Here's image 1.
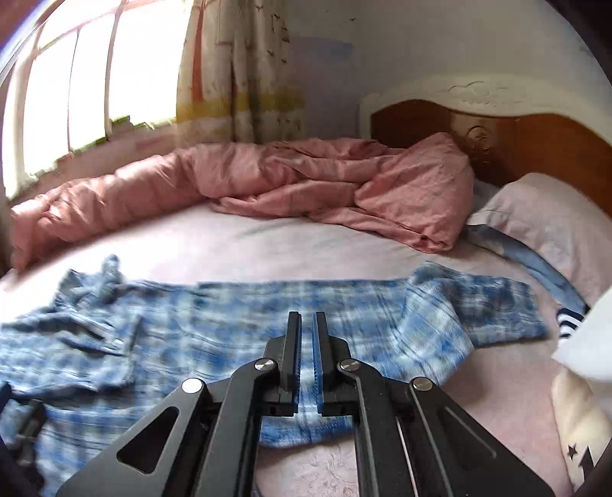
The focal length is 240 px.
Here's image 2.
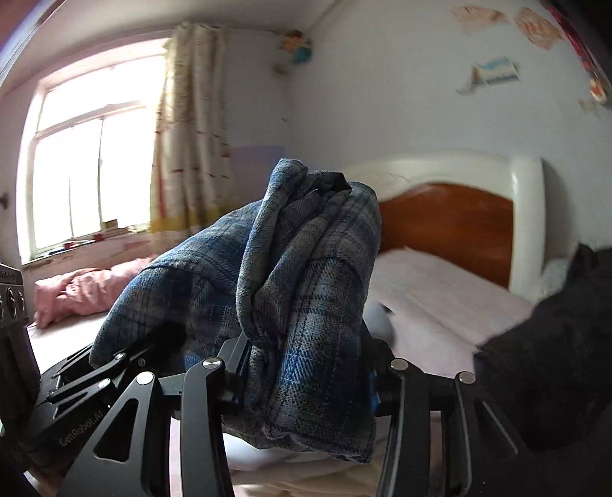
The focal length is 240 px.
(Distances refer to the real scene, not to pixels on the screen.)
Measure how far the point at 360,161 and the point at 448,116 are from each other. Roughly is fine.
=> 52 centimetres
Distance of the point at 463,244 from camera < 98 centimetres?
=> yes
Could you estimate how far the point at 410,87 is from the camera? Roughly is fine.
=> 70 centimetres
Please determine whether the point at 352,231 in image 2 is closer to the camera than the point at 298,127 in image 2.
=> yes
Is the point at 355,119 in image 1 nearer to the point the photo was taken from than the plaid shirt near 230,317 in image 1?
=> no
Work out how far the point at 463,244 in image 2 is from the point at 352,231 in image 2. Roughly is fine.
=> 72 centimetres
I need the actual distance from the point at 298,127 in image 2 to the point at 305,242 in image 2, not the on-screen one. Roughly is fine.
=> 167 centimetres
